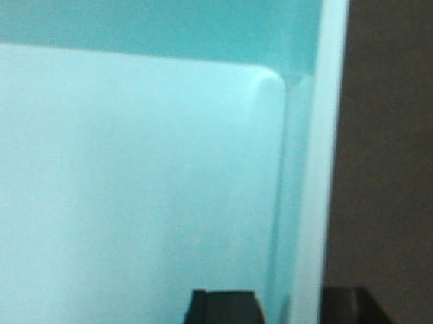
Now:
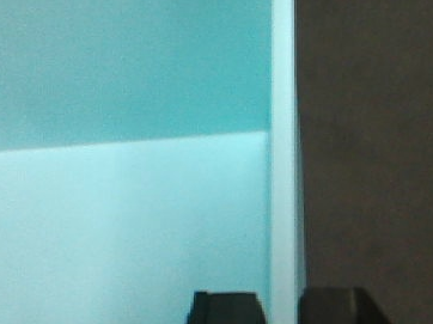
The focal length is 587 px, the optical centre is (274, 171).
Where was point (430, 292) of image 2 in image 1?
[364, 235]
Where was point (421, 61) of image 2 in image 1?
[371, 24]
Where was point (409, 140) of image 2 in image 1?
[355, 97]
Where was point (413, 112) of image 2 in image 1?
[360, 72]
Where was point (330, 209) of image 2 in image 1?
hidden
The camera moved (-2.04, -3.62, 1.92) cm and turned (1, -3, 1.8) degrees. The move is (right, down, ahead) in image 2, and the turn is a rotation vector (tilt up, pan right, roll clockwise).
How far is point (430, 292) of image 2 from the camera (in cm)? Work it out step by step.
Same point in image 1: (364, 235)
Lens distortion: small
Without the rotation = (364, 235) rotated by (-1, 3, -1.8) degrees = (398, 243)
Disparity in y = 243 - 292 = -49 px
Pixels from centre = 243 - 171 = 72 px
Depth = (focal length × move down - pixels from centre × move ahead) / disparity = (587 × (-3.62) - 72 × 1.92) / (-49) = (-2124.94 - 138.24) / (-49) = -2263.18 / (-49) = 46.2 cm
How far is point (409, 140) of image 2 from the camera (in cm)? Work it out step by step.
Same point in image 1: (355, 97)
Lens distortion: small
Without the rotation = (355, 97) rotated by (-1, 3, -1.8) degrees = (384, 104)
Disparity in y = 104 - 140 = -36 px
Pixels from centre = 104 - 171 = -67 px
Depth = (focal length × move down - pixels from centre × move ahead) / disparity = (587 × (-3.62) - (-67) × 1.92) / (-36) = (-2124.94 - (-128.64)) / (-36) = -1996.3 / (-36) = 55.5 cm
